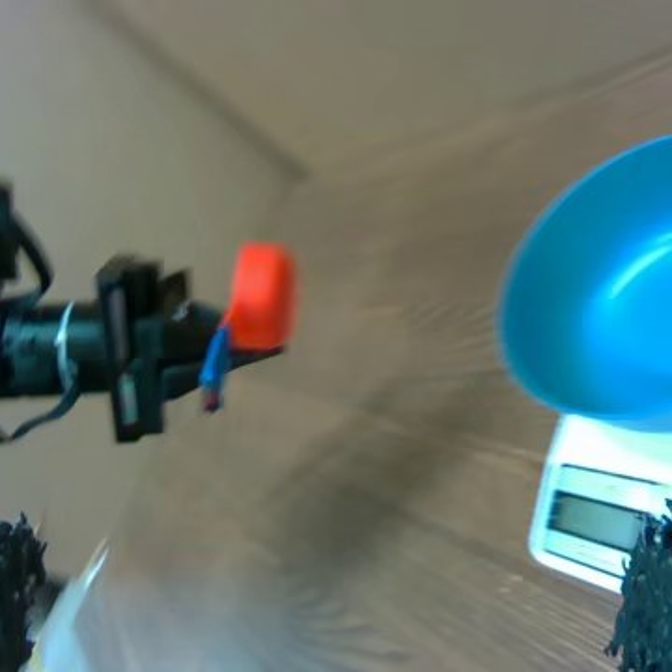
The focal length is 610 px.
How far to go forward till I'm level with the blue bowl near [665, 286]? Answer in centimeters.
26.8 cm
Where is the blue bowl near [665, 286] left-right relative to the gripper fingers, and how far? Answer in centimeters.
19.3 cm to the right
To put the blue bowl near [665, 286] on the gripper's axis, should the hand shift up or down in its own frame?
down
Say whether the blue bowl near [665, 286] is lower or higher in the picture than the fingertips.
higher
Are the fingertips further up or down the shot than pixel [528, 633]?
up
